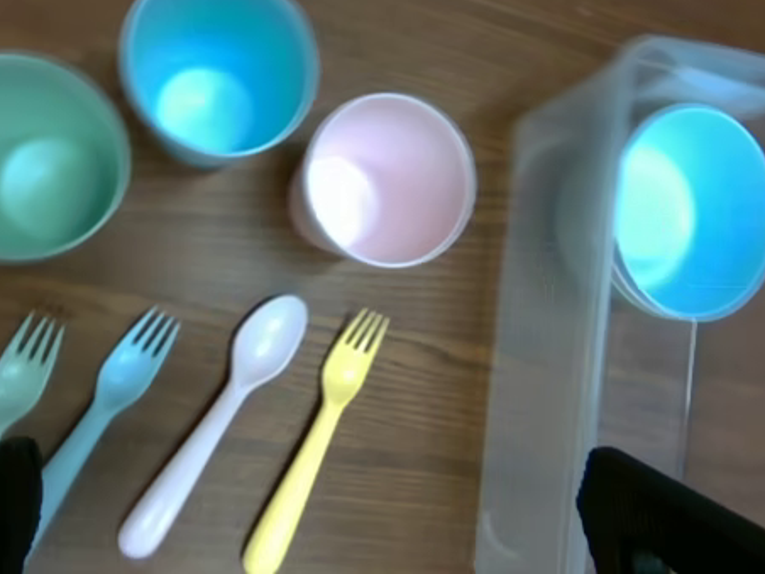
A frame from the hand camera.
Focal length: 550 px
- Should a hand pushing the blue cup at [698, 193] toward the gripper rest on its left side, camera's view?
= no
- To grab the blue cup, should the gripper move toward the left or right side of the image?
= right
